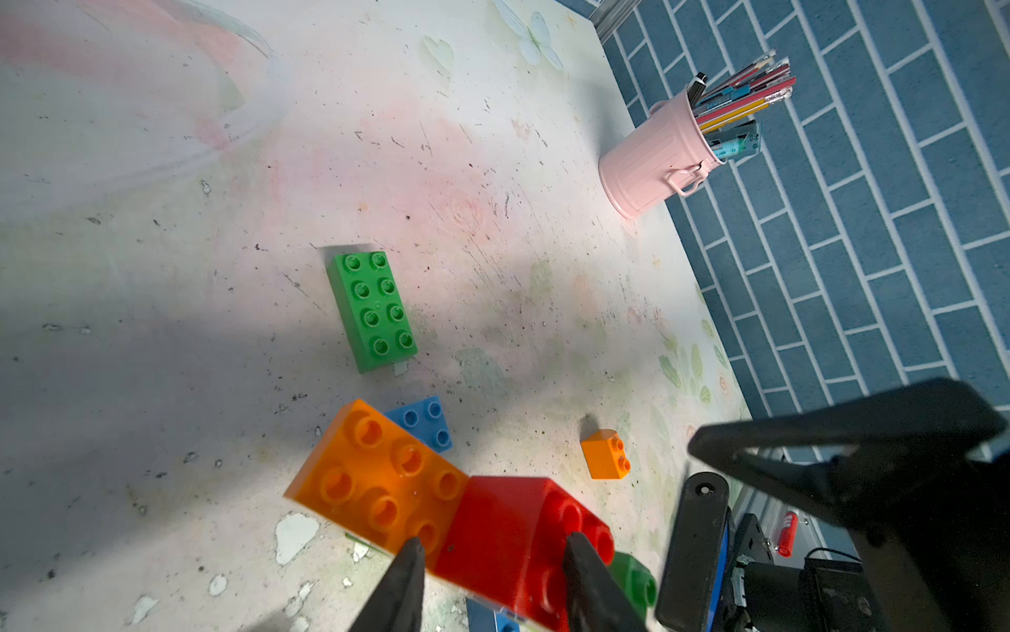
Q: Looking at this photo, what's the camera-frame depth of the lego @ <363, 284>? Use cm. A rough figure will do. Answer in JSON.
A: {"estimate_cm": 20}
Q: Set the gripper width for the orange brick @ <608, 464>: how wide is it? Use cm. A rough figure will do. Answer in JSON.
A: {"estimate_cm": 3}
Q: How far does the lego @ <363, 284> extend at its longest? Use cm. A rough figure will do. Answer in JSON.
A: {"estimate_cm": 6}
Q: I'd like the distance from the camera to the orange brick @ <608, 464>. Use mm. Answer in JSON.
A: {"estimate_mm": 296}
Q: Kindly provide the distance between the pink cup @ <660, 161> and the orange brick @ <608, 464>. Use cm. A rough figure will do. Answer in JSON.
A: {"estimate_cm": 33}
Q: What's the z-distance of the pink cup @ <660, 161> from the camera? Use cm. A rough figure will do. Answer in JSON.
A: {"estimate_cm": 41}
